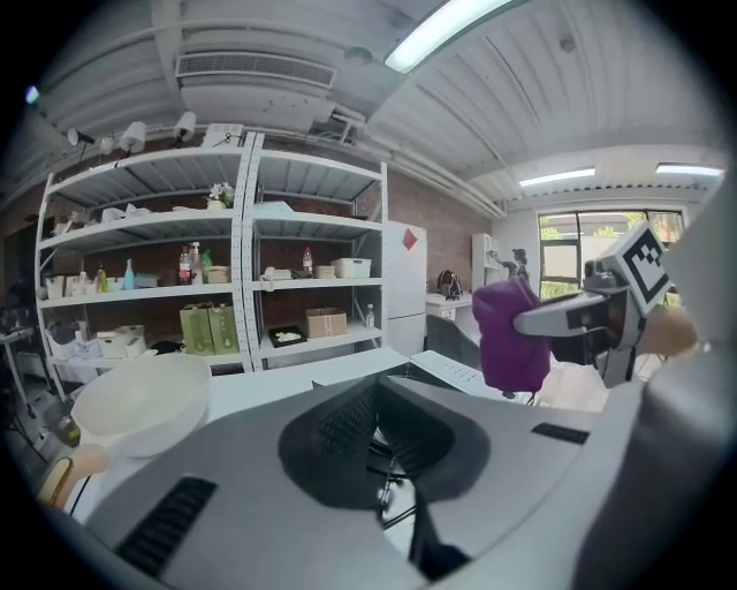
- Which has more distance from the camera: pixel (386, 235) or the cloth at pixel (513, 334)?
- pixel (386, 235)
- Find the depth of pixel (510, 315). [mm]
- 168 mm
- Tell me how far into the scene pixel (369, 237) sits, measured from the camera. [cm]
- 156.6 cm
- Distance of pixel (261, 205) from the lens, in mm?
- 882 mm
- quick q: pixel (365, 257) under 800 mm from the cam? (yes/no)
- no
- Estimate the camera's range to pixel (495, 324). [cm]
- 18.2 cm
